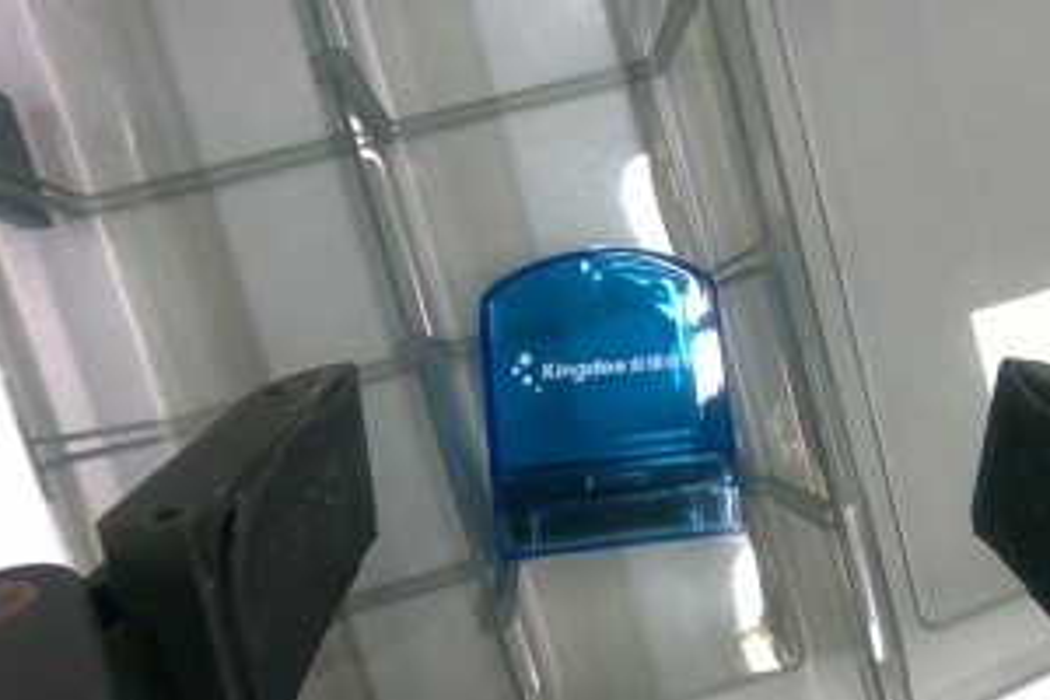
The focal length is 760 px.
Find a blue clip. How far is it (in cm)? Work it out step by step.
Position in the image: (610, 404)
Opposite edges: (585, 249), (620, 545)
Span in the image = sqrt((620 - 585)^2 + (545 - 249)^2) = 298 px
True span ≈ 5.8 cm
Depth = focal length * true span / span in the image = 760 * 5.8 / 298 = 14.8 cm
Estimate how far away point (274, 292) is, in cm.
16.3
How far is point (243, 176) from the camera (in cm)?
16.1
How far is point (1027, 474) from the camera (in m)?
0.091
